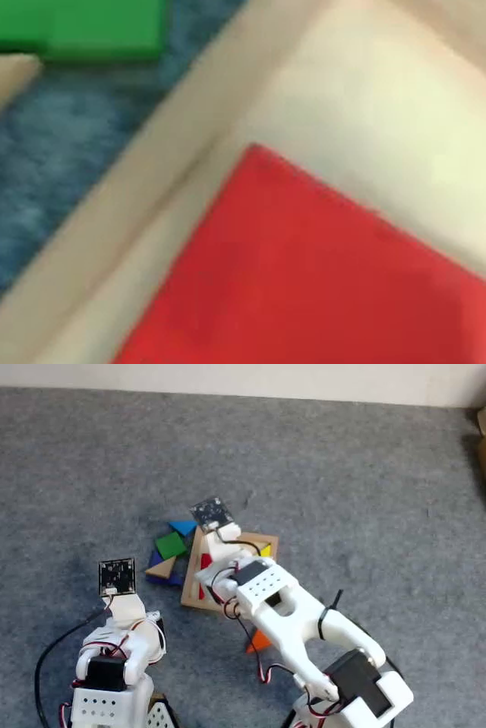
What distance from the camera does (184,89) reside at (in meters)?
0.14

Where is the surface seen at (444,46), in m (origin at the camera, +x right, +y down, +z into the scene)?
(0.034, -0.023, 0.140)

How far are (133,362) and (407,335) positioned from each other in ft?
0.14

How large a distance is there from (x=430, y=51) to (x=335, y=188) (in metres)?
0.03

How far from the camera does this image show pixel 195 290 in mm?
133

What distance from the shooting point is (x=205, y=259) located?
13.3 cm

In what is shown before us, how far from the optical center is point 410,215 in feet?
0.46

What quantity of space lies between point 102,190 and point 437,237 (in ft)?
0.19

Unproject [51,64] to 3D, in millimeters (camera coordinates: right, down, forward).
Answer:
(-34, -21, 149)

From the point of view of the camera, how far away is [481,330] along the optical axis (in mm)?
128

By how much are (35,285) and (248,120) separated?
1.79 inches

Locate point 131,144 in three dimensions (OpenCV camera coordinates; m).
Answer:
(-0.018, -0.006, 0.137)

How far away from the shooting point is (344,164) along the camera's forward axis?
0.462 ft

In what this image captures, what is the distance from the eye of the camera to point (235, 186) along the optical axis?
134mm

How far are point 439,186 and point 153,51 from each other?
2.11 inches

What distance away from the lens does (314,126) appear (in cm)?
14.2

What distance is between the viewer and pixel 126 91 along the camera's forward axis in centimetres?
14.7
